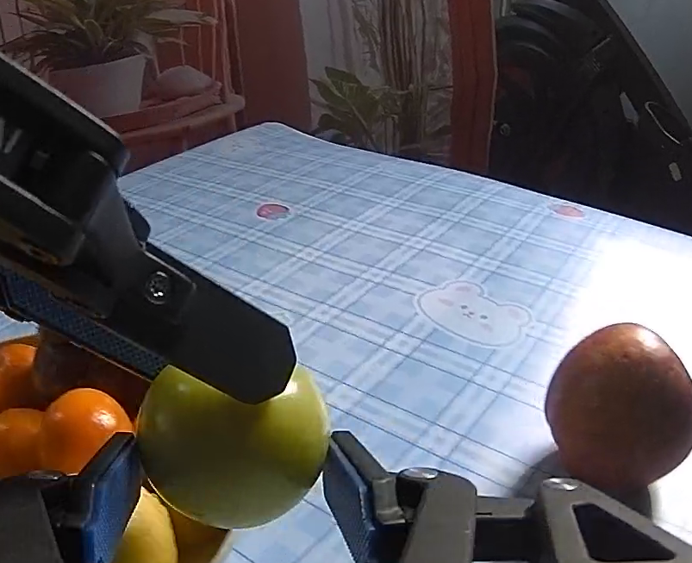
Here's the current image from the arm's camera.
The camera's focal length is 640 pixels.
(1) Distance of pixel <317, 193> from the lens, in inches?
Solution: The camera is 19.5 inches from pixel <317, 193>.
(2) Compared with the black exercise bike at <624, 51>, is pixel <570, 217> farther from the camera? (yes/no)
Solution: no
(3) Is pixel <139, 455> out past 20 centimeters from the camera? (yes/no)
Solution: no
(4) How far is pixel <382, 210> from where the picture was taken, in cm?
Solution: Its depth is about 46.4 centimeters.
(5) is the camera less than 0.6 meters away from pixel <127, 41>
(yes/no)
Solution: no
